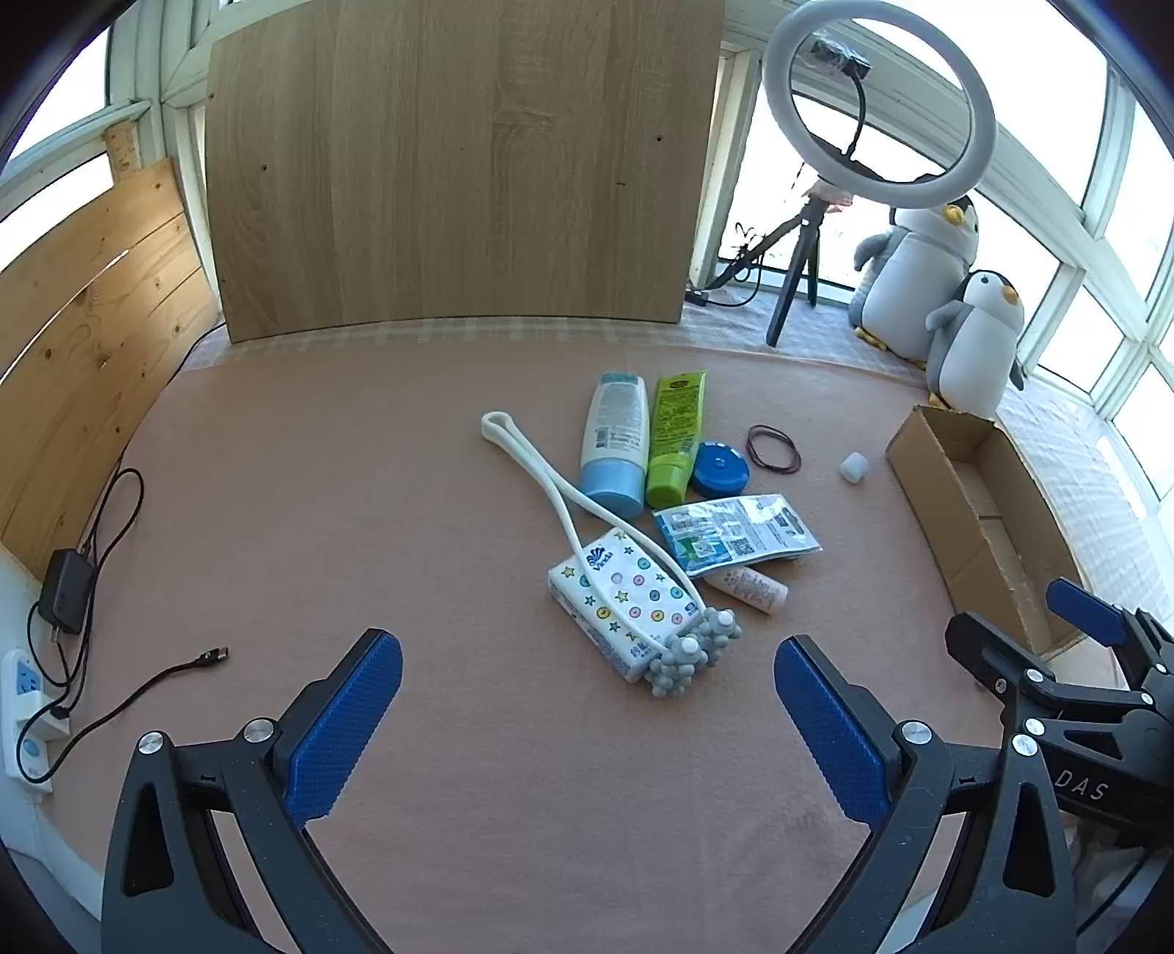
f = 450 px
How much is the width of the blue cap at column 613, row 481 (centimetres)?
4.3
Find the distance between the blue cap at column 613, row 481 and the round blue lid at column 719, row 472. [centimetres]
9.2
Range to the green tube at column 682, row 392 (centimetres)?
38.9
